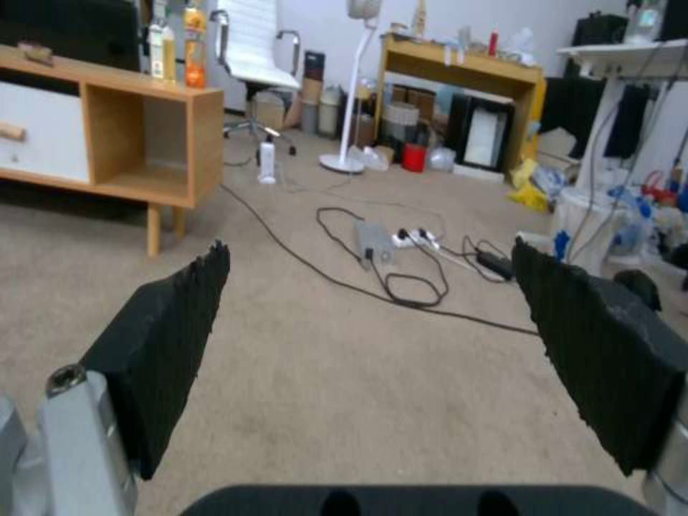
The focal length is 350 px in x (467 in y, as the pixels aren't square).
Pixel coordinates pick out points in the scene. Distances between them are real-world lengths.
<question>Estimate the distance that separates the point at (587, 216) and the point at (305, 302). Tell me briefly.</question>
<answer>Around 1.20 m, point to point.</answer>
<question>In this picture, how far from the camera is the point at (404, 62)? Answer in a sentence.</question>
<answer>Its depth is about 3.21 m.</answer>
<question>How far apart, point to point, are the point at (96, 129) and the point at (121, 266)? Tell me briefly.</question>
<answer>Around 0.30 m, point to point.</answer>
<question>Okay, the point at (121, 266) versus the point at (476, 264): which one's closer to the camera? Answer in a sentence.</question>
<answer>The point at (121, 266) is in front.</answer>
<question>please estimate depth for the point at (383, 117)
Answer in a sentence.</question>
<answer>It's roughly 3.18 m from the lens.</answer>
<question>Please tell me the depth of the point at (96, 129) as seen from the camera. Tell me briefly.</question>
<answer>1.00 m or so.</answer>
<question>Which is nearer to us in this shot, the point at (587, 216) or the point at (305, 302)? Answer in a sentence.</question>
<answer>It's the point at (305, 302).</answer>
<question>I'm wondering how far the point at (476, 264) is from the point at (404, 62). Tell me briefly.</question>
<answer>Straight line: 2.20 m.</answer>
